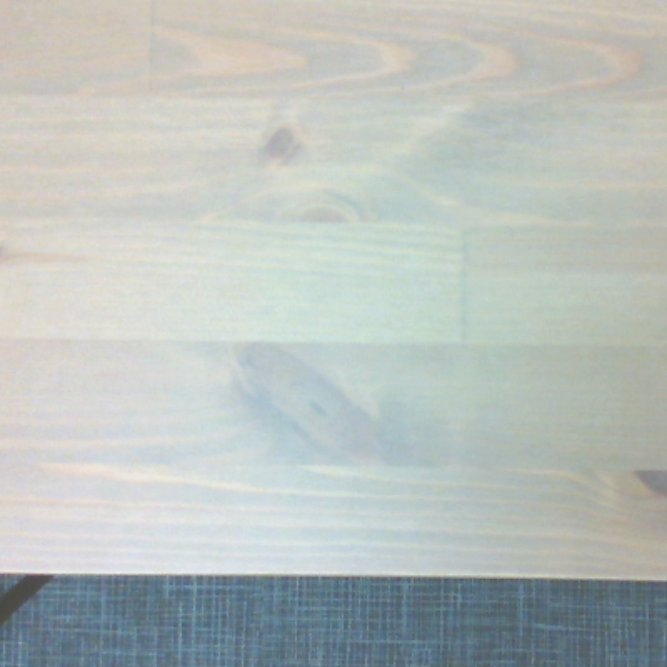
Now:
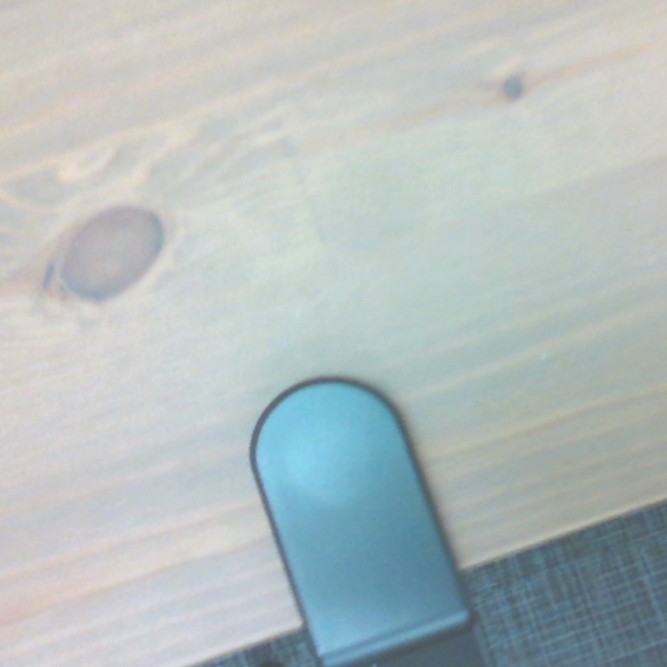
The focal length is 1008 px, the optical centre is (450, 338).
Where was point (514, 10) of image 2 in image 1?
[13, 201]
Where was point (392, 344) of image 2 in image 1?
out of view
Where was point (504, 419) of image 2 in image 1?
out of view
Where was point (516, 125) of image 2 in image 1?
out of view
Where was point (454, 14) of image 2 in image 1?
out of view
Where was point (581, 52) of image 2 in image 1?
[47, 246]
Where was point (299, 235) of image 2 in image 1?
out of view
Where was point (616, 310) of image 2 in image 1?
out of view
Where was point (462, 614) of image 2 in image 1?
out of view
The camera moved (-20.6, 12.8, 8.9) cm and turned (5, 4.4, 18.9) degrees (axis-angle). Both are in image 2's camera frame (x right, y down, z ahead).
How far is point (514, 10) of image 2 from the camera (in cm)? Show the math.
Same point in image 1: (13, 201)
Lens distortion: small
With the camera's turn undone = (13, 201) rotated by (-5, -4.4, -18.9) degrees = (-88, 452)
Disparity in x = -88 - 514 = -602 px
Pixels from centre = -88 - 450 = -538 px
Depth = (focal length * move right - pixels from centre * move ahead) / disparity = (1008 * (-20.6) - (-538) * 8.9) / (-602) = (-20764.8 - (-4788.2)) / (-602) = -15976.6 / (-602) = 26.5 cm
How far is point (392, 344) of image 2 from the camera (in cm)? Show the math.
Same point in image 1: out of view, so can't triangulate
Depth by eye ~ 25.4 cm
